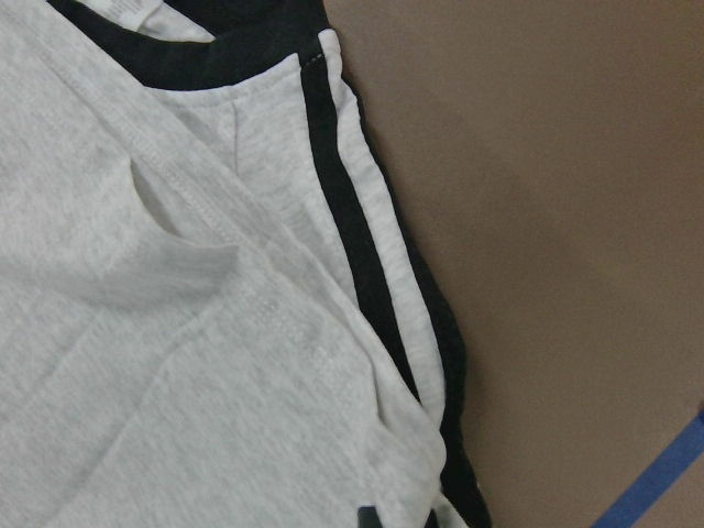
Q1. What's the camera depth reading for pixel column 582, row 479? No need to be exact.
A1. approximately 7 inches

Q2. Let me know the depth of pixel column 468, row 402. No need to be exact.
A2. approximately 8 inches

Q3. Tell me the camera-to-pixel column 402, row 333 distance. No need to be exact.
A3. approximately 8 inches

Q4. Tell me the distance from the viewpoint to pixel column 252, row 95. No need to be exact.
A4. approximately 8 inches

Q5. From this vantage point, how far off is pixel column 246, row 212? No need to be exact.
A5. approximately 8 inches

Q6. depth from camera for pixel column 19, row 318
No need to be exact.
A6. approximately 9 inches

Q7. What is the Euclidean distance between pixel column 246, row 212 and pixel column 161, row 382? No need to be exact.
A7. approximately 3 inches

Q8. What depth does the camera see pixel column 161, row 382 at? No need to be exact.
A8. approximately 8 inches

